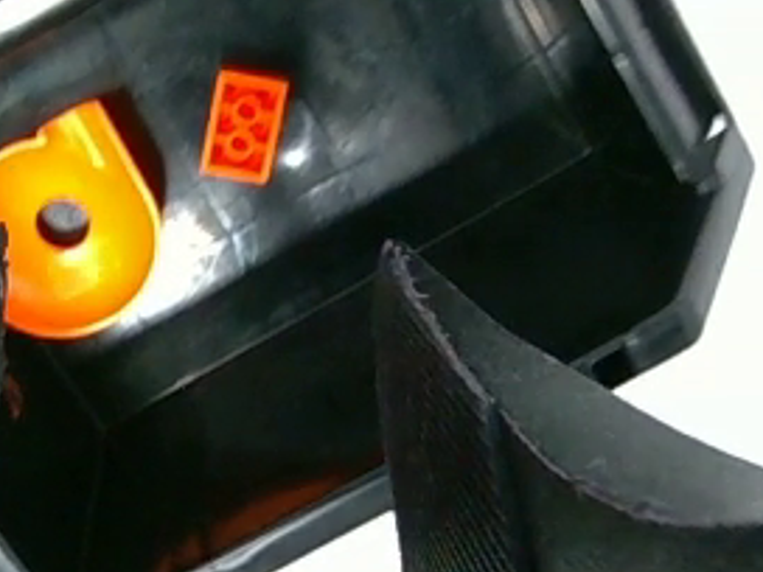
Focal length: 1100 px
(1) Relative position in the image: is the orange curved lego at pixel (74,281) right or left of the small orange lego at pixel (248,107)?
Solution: Left.
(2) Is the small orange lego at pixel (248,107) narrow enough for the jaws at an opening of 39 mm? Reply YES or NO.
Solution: YES.
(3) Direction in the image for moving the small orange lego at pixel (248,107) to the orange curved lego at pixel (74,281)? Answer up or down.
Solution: Down.
